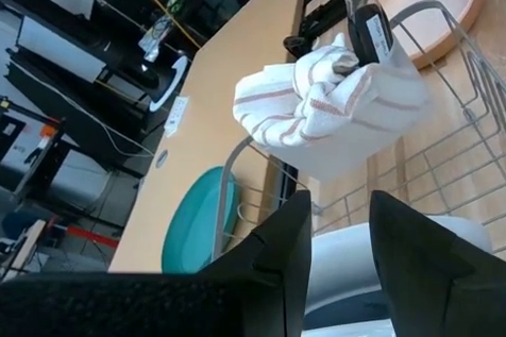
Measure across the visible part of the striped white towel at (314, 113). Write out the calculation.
Real span ≈ 17.8 cm
Endpoints: (256, 139), (415, 70)
Apparent span = sqrt((415 - 256)^2 + (139 - 70)^2) = 173 px
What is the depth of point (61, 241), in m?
3.095
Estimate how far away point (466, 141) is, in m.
0.387
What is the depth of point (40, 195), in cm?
269.0
